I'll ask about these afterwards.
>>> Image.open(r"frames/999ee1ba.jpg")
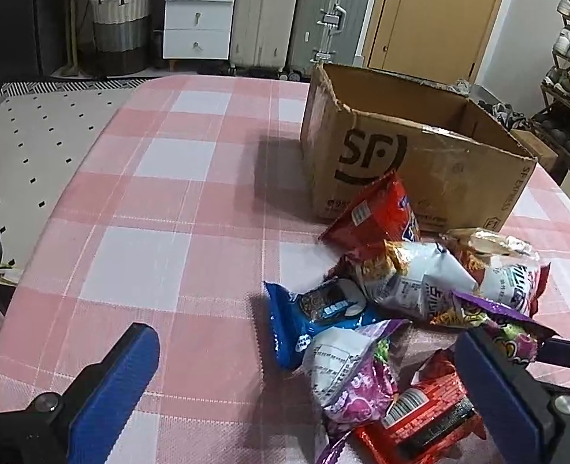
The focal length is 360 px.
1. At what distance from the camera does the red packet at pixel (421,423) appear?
16.7 cm
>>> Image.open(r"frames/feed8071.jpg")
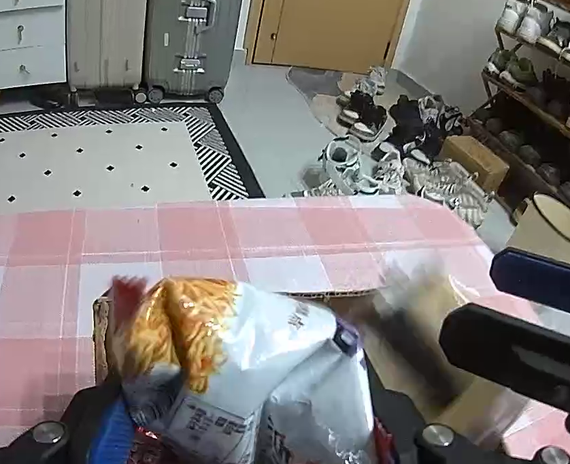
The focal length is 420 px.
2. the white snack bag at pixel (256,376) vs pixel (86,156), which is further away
pixel (86,156)
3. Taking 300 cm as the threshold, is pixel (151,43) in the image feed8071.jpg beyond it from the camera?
no
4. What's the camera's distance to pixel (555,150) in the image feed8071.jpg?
150.7 cm
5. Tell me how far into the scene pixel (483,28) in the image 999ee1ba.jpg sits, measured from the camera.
215.0 cm
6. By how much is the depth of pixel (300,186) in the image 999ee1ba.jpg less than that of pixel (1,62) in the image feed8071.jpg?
93.9 cm
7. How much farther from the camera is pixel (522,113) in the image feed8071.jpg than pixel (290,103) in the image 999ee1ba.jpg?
111.0 cm
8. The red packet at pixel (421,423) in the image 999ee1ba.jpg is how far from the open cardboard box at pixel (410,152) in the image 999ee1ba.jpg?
21.4 cm
